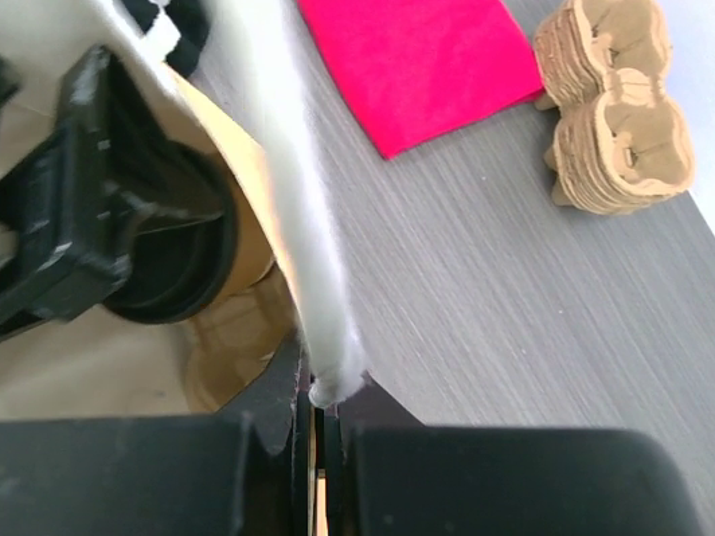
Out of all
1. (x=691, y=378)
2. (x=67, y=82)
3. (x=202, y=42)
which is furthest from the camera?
(x=691, y=378)

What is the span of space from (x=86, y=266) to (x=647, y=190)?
1.603 ft

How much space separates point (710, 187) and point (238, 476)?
0.738 metres

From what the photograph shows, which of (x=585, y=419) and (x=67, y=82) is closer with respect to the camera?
(x=67, y=82)

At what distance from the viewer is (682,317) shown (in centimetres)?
60.3

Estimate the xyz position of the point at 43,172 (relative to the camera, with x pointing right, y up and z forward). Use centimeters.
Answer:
(-8.0, 2.5, 13.1)

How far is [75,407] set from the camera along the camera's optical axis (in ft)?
1.077

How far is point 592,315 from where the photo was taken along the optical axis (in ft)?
1.813

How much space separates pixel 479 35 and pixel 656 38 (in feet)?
0.549

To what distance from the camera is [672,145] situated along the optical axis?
506 millimetres

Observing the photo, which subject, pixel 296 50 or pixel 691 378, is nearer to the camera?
pixel 296 50

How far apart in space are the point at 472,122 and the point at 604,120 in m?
0.116

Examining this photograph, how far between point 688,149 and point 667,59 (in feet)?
0.296

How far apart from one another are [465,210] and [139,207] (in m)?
0.405

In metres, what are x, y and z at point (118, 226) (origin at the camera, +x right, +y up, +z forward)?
(-0.063, 0.011, 0.136)

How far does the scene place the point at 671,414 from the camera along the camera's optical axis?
22.24 inches

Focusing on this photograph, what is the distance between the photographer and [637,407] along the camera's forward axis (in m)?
0.549

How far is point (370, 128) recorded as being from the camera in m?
0.483

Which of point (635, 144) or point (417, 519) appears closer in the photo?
point (417, 519)

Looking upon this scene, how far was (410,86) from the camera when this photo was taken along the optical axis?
1.627 feet

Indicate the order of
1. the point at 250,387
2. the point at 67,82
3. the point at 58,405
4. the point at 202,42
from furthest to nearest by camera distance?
the point at 202,42
the point at 58,405
the point at 67,82
the point at 250,387

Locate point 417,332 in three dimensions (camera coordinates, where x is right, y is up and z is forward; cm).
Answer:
(5.2, -5.7, 47.0)

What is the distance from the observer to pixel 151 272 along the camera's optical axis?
230 millimetres
